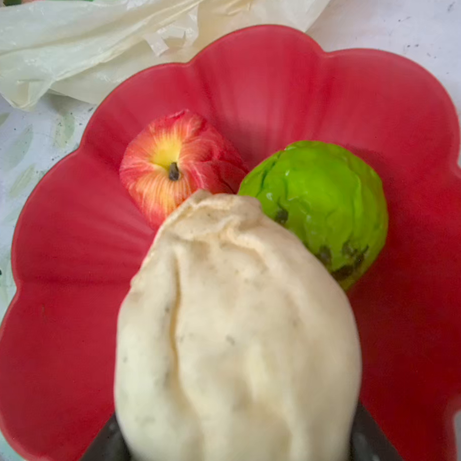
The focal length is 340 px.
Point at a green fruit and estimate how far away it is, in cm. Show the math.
Position in the image: (317, 190)
Edges: (275, 153), (381, 249)
Span in pixels = √((381 - 275)² + (249 - 153)²) = 143 px
Actual span ≈ 5.8 cm
Distance = focal length × actual span / span in pixels = 340 × 5.8 / 143 = 13.8 cm
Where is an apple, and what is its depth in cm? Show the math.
Position in the image: (181, 157)
Edges: (132, 198), (223, 137)
Span in pixels = √((223 - 132)² + (198 - 137)²) = 110 px
Actual span ≈ 5.5 cm
Distance = focal length × actual span / span in pixels = 340 × 5.5 / 110 = 17.0 cm
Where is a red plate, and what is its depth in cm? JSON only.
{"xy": [445, 298], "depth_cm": 13.9}
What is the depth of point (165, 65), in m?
0.22
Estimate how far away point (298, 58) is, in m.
0.20
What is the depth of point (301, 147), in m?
0.15
